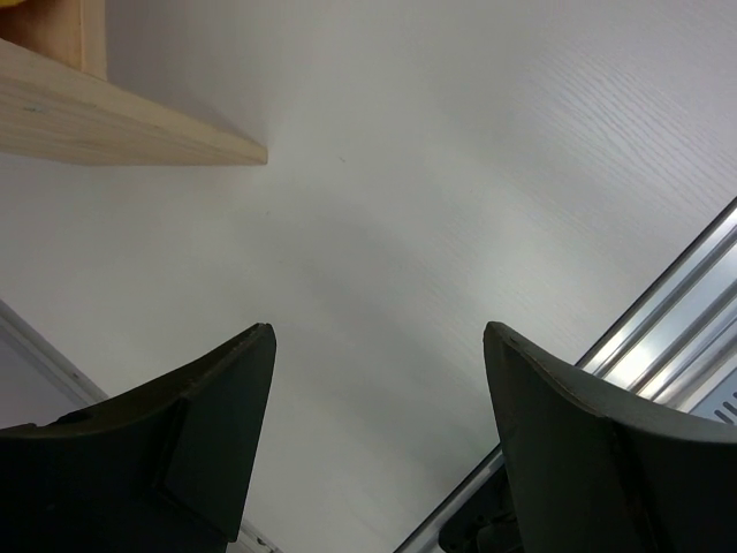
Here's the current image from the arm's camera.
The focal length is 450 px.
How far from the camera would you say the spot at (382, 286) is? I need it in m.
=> 0.412 m
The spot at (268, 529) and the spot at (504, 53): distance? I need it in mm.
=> 505 mm
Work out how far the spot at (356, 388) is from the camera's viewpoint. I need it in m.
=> 0.428 m
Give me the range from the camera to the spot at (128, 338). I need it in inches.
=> 18.3 in
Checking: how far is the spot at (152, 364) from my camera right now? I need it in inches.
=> 18.2 in
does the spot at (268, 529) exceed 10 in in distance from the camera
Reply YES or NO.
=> YES
